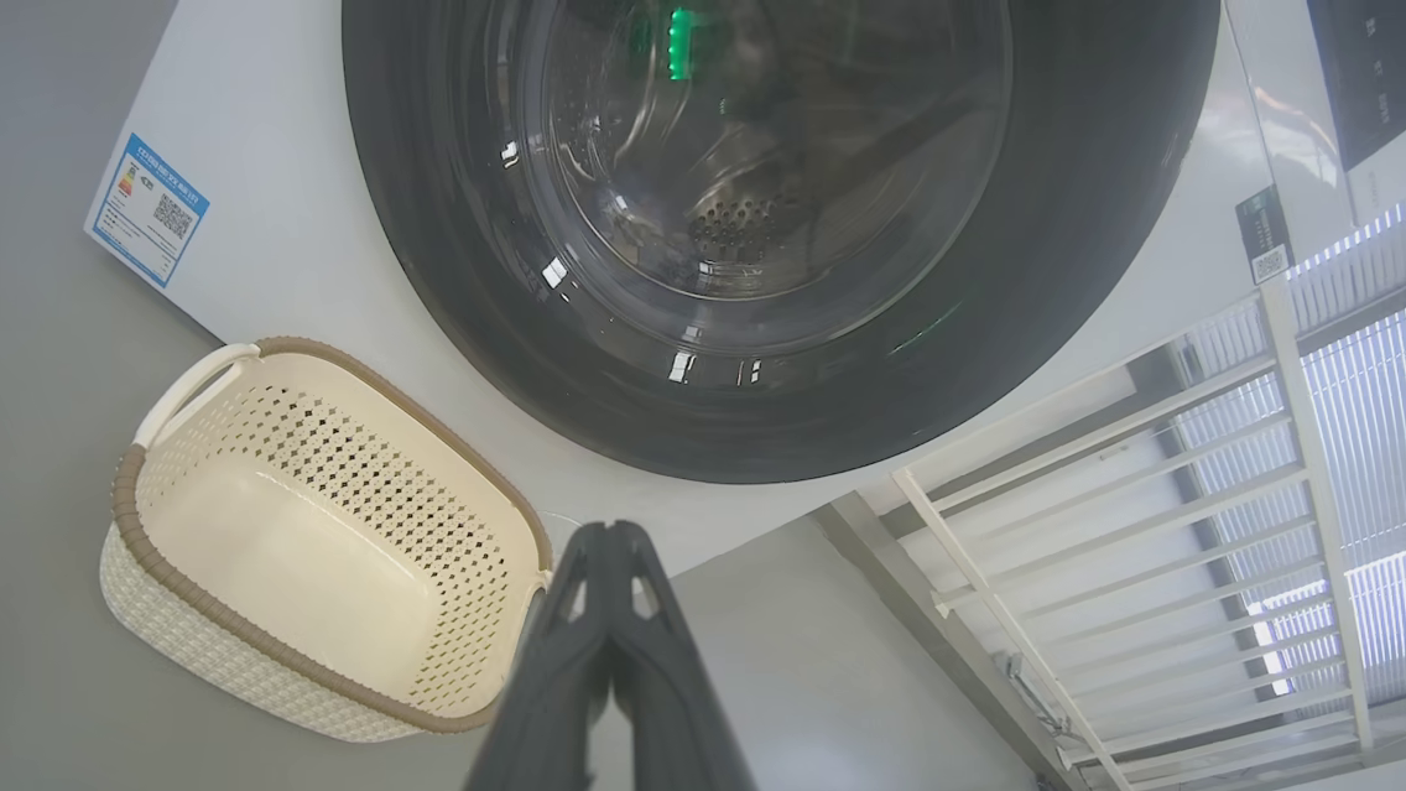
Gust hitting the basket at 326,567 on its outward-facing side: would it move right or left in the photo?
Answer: right
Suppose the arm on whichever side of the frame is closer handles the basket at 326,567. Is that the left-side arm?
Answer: yes
